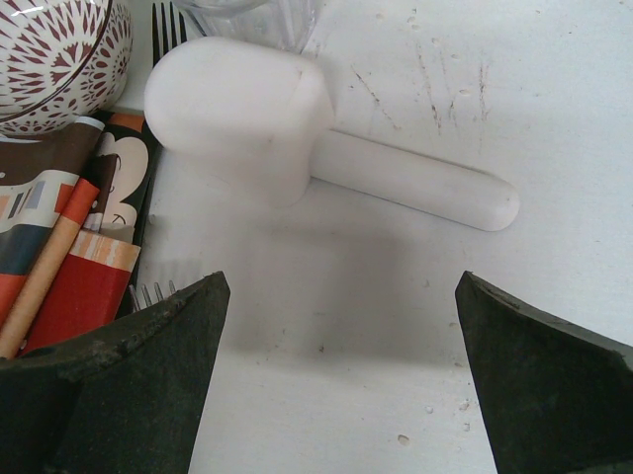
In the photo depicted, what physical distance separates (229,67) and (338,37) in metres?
0.082

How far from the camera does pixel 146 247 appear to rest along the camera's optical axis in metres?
0.206

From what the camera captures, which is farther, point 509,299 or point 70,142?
point 70,142

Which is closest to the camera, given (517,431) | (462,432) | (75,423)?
(75,423)

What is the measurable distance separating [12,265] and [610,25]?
0.320 metres

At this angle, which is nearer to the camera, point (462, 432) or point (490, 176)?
point (462, 432)

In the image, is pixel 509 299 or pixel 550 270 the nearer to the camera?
pixel 509 299

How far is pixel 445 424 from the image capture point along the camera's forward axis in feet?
0.540

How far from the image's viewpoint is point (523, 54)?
0.677 ft

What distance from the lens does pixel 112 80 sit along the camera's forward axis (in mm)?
192

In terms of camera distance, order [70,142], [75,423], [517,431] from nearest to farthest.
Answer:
1. [75,423]
2. [517,431]
3. [70,142]

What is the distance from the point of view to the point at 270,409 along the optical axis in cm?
17.6

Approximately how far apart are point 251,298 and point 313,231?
0.045 meters

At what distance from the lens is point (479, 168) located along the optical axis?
19.3cm

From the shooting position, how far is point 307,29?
221mm

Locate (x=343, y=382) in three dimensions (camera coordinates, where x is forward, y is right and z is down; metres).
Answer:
(0.175, 0.012, 0.065)

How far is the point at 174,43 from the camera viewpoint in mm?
228

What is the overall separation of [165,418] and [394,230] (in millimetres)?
131

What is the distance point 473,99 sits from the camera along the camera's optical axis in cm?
20.4

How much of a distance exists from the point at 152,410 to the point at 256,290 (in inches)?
4.15

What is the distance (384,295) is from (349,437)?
0.064 metres

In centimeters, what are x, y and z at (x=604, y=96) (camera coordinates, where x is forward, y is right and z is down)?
(19.4, 14.6, -7.2)

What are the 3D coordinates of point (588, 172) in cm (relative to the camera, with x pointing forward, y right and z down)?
(18.5, 13.1, -3.2)
